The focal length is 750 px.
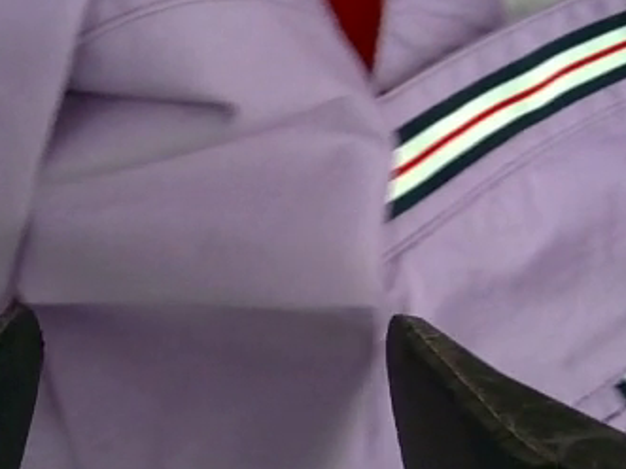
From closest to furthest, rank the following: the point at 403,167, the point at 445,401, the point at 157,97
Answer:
1. the point at 445,401
2. the point at 157,97
3. the point at 403,167

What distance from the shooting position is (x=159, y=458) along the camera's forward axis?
17.0cm

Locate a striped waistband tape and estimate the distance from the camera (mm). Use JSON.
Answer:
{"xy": [592, 72], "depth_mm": 211}

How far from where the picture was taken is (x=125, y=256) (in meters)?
0.15

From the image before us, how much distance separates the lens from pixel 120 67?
13.4 cm

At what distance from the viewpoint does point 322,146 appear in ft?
0.50

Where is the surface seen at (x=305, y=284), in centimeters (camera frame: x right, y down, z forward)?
(-0.2, 1.1, 15.7)

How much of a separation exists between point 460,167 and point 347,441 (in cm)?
8.2

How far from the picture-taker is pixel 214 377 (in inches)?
6.44

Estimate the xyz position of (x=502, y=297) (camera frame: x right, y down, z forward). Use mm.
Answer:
(51, 17, 209)

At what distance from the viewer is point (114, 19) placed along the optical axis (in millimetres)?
131

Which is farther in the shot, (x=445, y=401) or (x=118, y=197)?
(x=118, y=197)

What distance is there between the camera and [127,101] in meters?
0.14

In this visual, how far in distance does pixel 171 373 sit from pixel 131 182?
1.87 inches

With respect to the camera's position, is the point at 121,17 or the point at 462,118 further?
the point at 462,118

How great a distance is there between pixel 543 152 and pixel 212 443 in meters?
0.12

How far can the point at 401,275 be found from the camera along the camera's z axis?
0.20m

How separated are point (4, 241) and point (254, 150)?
2.09 inches
